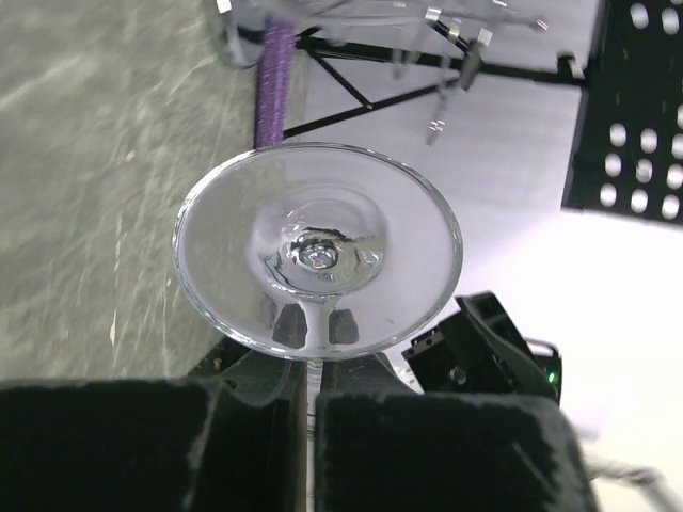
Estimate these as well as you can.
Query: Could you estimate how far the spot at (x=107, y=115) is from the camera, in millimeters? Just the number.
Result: 280
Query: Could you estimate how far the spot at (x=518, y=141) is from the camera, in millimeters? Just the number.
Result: 867
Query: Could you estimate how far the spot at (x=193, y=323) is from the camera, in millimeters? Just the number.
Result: 496
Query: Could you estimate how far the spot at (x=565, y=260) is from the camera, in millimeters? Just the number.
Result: 914
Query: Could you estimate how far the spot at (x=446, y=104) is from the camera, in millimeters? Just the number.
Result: 865
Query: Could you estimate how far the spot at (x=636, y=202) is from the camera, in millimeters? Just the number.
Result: 566
